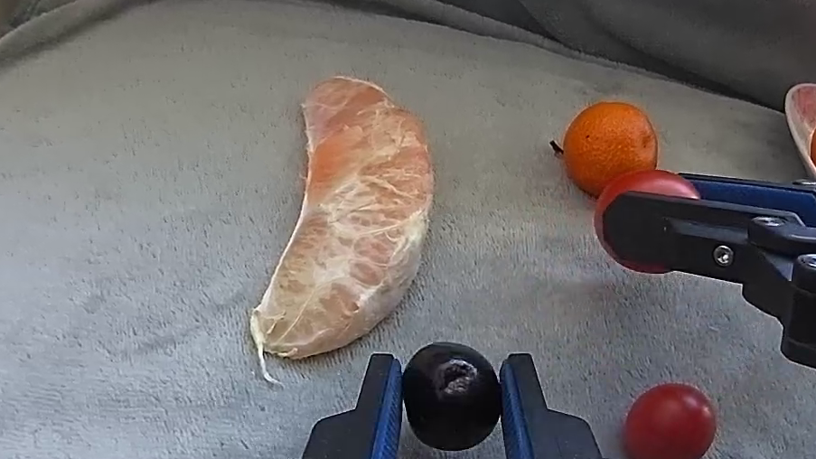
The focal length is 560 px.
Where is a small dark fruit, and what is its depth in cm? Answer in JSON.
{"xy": [451, 409], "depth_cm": 11.6}
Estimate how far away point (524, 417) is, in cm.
9.8
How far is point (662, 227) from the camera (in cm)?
13.6
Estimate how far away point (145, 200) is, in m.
0.16
